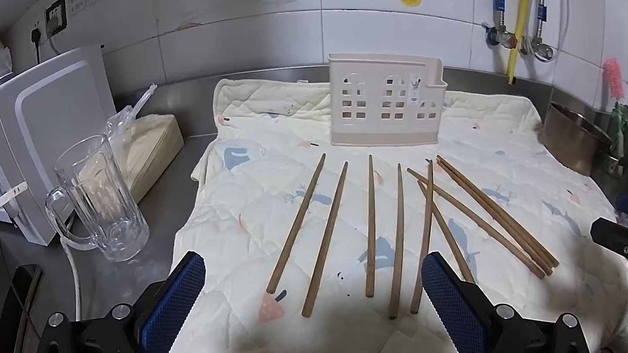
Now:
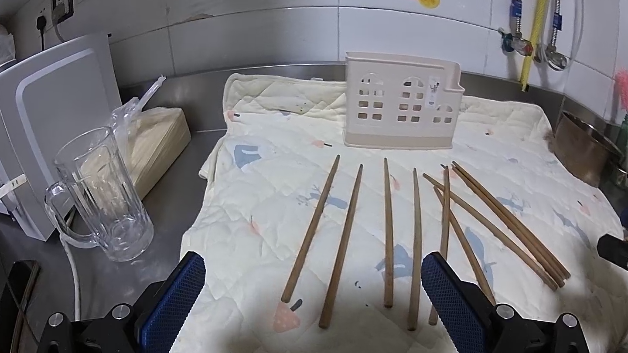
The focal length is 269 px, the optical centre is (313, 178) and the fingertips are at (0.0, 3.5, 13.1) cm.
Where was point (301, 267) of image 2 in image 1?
[286, 260]
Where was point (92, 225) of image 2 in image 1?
[91, 228]
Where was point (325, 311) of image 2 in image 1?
[308, 301]
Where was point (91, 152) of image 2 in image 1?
[89, 158]
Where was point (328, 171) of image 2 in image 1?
[313, 169]
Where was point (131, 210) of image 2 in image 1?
[128, 213]
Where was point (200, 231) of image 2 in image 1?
[191, 230]
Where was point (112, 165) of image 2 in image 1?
[108, 171]
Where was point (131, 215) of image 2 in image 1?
[127, 218]
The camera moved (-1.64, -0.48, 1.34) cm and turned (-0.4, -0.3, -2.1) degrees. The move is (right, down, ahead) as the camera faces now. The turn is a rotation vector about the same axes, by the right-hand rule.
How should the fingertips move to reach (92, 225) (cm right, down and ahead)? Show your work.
In image 1: (91, 228)
Lens distortion: too large to triangulate
Estimated depth ≈ 21.3 cm
Right of the camera ≈ -23.7 cm
Down from the camera ≈ 5.0 cm
Offset = (right, down, depth) - fingertips = (-23.7, 5.0, 21.3) - (0.0, 3.5, 13.1) = (-23.7, 1.5, 8.2) cm
Between the fingers? no
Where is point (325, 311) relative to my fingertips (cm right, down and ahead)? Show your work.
In image 1: (308, 301)
Lens distortion: too large to triangulate
Estimated depth ≈ 20.1 cm
Right of the camera ≈ 1.0 cm
Down from the camera ≈ 10.8 cm
Offset = (right, down, depth) - fingertips = (1.0, 10.8, 20.1) - (0.0, 3.5, 13.1) = (1.0, 7.3, 7.0) cm
Between the fingers? no
